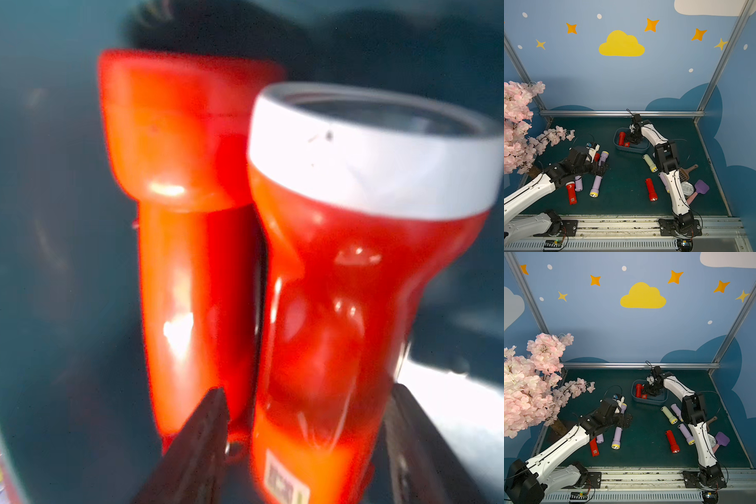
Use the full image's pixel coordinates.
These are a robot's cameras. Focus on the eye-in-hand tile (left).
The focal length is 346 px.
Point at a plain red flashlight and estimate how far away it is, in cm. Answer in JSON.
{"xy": [188, 191], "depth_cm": 7.3}
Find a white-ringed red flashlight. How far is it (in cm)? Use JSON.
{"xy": [336, 298], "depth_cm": 6.7}
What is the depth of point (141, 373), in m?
0.132
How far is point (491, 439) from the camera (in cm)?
9.8
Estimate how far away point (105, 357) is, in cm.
12.3
